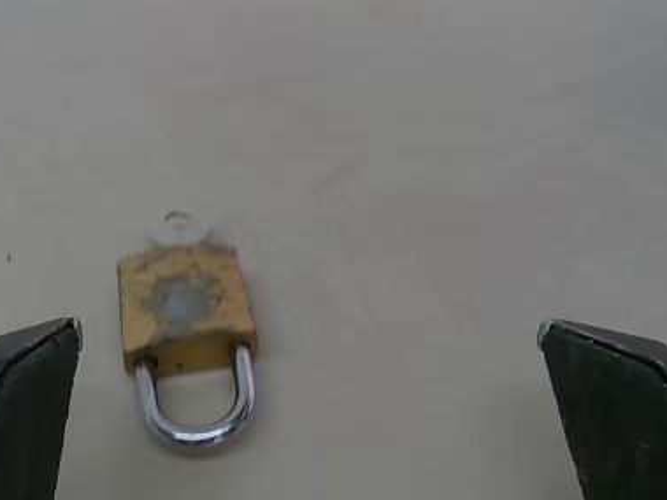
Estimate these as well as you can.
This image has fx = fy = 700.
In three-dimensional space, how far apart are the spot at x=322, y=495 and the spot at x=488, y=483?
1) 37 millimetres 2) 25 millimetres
2

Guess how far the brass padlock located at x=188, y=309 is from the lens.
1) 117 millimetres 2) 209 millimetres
1

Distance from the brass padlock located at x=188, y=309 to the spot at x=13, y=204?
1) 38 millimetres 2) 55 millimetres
2

